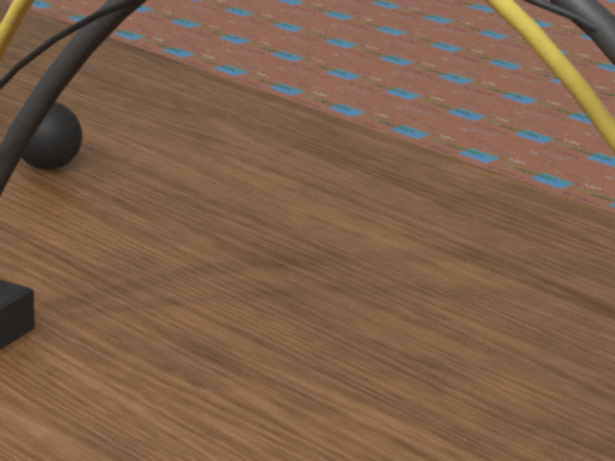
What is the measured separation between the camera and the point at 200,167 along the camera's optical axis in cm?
120.6

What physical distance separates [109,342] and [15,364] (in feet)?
0.190

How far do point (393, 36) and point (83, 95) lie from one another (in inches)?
119.69

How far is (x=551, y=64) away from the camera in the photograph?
2.159ft

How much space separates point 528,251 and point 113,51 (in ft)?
1.777

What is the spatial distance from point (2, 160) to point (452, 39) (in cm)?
352.3

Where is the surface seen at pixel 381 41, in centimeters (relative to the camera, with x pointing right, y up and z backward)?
(19.6, 50.2, -428.0)

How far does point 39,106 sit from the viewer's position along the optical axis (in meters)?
0.864

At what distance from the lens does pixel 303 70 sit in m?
4.011

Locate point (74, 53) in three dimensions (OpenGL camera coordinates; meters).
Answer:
(-0.122, 0.093, -0.846)

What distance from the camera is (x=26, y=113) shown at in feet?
2.846

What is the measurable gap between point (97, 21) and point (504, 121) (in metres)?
2.930

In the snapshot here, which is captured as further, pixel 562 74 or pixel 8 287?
pixel 8 287

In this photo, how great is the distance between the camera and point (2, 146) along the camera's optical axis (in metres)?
0.878

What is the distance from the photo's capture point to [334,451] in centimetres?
82.9

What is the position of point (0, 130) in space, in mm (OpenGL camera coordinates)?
(-241, 79, -1266)

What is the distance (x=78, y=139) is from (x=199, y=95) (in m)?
0.212

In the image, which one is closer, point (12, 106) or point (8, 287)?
point (8, 287)

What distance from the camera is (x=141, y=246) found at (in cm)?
106.5

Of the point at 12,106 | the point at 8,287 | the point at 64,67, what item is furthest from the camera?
the point at 12,106

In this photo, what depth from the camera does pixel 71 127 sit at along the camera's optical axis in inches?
45.98

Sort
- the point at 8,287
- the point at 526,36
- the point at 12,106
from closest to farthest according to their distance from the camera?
the point at 526,36 → the point at 8,287 → the point at 12,106
